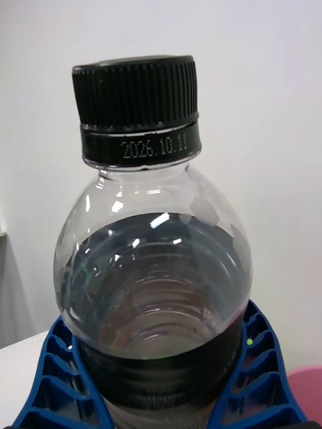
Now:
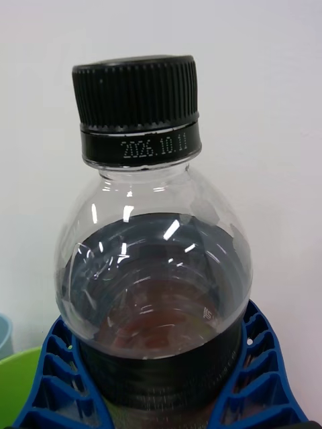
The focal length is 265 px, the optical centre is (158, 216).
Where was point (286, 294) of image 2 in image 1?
out of view
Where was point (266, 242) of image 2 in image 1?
out of view
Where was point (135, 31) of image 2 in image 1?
[267, 101]
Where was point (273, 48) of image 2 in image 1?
out of view
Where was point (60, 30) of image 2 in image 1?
[209, 104]
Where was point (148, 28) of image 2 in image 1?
[278, 98]
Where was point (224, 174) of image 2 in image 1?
out of view
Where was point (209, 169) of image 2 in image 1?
out of view
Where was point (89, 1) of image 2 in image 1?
[233, 85]
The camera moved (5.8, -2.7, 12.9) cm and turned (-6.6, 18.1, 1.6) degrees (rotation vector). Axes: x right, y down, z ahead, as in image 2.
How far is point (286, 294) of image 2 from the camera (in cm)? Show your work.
Match in image 1: out of view, so can't triangulate
Depth by eye ≈ 30.9 cm
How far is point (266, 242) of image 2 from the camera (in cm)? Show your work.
Match in image 1: out of view, so can't triangulate
Depth by eye ≈ 30.3 cm
